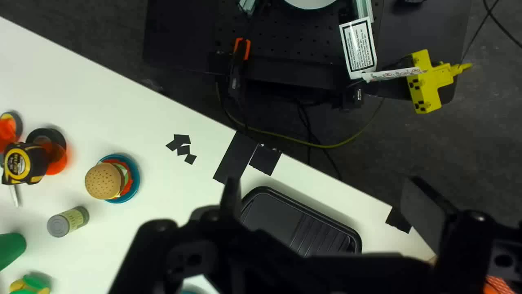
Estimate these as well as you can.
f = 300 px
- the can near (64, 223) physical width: 1.6 in
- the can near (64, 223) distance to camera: 22.0 in
